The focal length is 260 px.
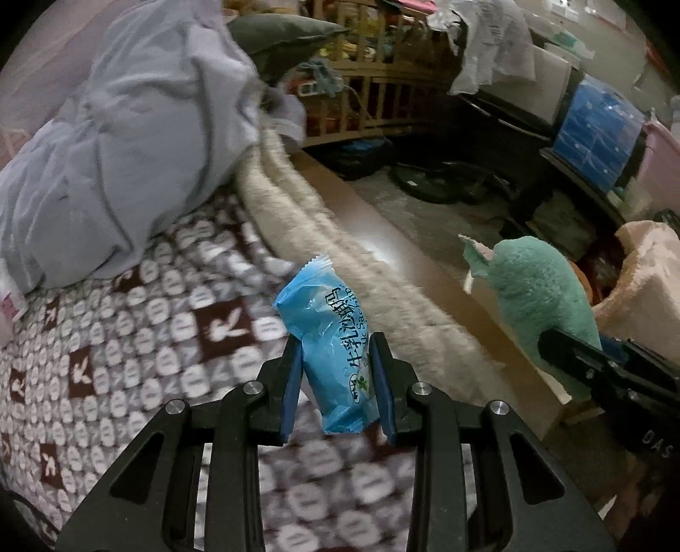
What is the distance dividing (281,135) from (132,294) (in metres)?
0.275

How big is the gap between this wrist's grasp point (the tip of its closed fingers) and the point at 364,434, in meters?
0.069

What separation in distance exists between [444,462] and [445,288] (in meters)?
0.195

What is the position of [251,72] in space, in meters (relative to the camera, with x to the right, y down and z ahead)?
(-0.082, -0.199, 0.187)

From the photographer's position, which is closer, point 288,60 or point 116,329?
point 116,329

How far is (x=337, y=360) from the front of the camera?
96 mm

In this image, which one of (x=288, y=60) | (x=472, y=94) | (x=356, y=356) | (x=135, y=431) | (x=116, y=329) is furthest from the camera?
(x=472, y=94)

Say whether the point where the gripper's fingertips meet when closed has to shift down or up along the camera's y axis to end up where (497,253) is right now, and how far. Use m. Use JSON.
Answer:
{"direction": "up", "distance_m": 0.047}

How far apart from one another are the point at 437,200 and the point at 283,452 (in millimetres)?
1114

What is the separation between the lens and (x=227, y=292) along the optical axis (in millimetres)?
226

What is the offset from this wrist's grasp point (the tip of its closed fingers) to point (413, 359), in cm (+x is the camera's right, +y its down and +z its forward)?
(4.9, 1.7, 2.3)

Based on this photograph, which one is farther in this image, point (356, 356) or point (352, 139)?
point (352, 139)

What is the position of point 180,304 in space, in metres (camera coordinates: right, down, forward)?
(-0.146, 0.025, 0.214)

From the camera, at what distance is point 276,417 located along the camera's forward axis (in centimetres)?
6.7

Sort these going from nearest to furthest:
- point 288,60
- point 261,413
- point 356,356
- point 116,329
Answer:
point 261,413 < point 356,356 < point 116,329 < point 288,60

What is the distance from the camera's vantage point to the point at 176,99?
0.170 metres

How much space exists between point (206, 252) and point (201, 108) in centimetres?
14.3

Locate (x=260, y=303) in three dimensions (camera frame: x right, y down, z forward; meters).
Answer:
(-0.066, 0.023, 0.223)

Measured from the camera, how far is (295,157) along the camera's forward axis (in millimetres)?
356

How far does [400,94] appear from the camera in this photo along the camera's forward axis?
90.0 centimetres

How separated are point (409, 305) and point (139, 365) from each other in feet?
0.782

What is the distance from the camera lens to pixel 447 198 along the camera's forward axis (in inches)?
41.09

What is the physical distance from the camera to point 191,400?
161 mm

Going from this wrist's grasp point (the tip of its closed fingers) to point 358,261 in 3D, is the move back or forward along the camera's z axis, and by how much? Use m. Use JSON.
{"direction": "forward", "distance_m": 0.061}

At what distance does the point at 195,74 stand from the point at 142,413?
0.998 ft

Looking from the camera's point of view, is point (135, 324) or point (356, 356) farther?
point (135, 324)

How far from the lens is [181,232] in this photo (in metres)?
0.241
